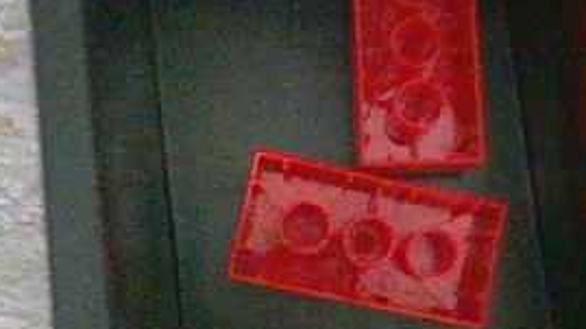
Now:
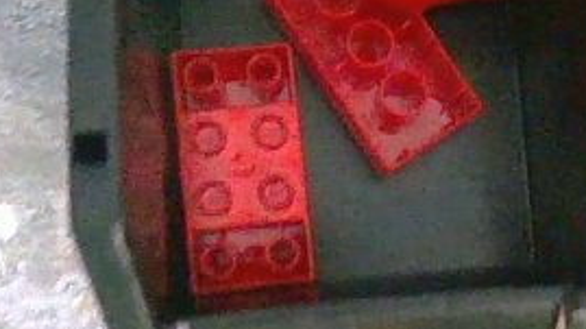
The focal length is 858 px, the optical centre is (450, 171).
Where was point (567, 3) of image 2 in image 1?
out of view
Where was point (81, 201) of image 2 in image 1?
out of view
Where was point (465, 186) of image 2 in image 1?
out of view
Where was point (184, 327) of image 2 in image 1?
out of view
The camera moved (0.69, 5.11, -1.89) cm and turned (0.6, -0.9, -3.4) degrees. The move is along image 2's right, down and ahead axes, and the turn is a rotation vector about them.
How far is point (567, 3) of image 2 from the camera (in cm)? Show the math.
Same point in image 1: out of view, so can't triangulate
Depth by eye ≈ 21.0 cm
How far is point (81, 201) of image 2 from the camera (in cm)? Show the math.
Same point in image 1: out of view, so can't triangulate
Depth by eye ≈ 16.3 cm
